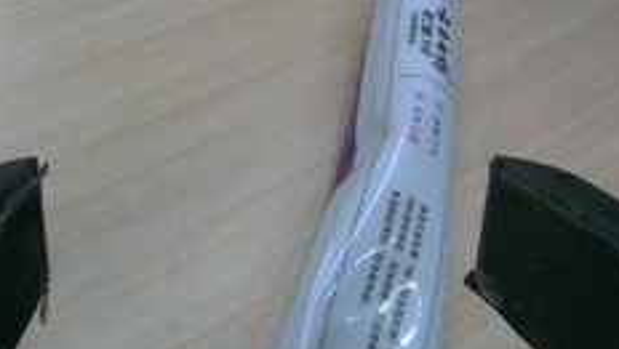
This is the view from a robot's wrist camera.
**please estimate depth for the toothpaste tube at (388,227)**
148 mm.

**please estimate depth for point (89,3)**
213 mm.

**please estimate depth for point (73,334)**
136 mm.

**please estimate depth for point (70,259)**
148 mm.

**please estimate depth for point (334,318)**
133 mm.

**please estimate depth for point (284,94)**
202 mm.

